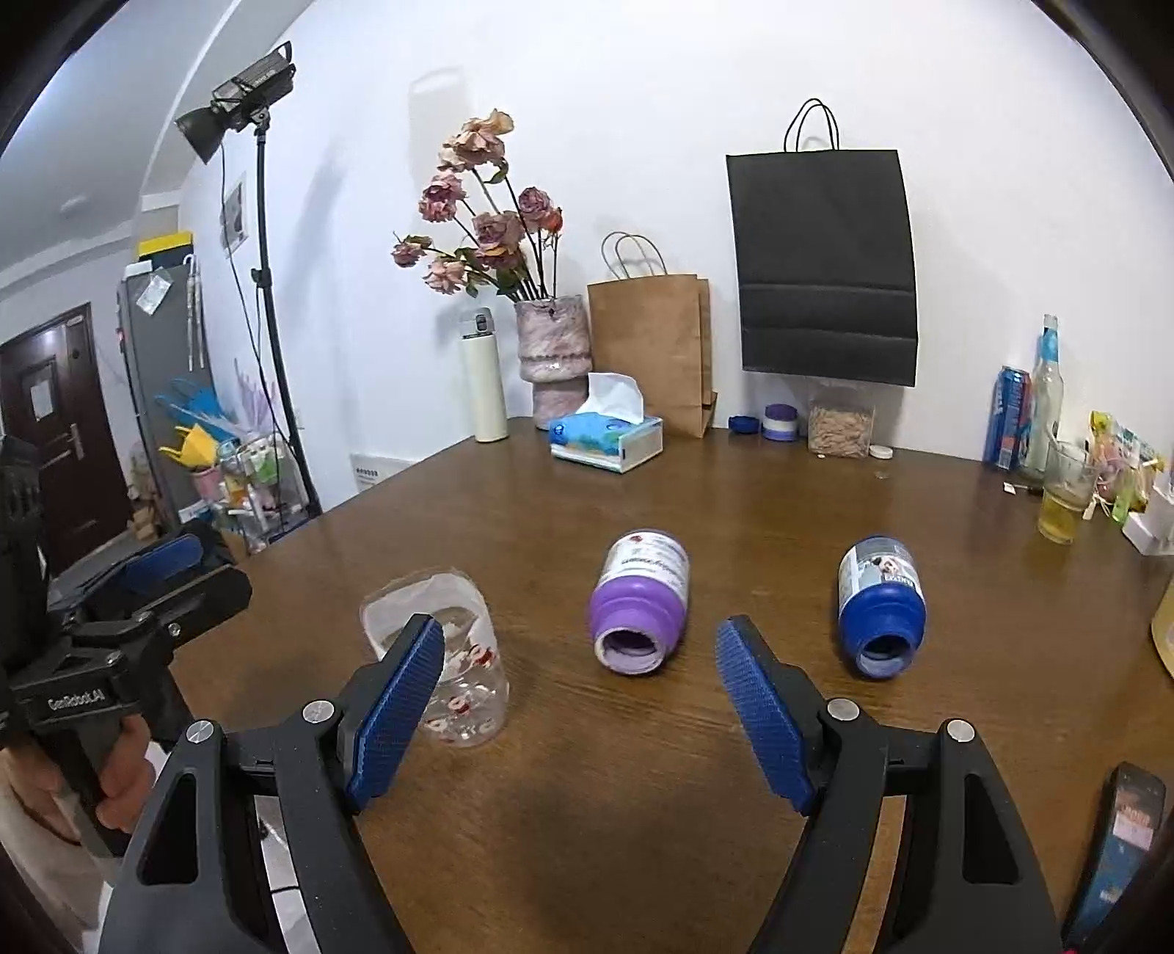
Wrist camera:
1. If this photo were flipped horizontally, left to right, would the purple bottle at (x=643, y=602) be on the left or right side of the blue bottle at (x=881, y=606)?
right
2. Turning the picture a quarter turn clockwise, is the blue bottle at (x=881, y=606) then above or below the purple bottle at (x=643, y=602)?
below
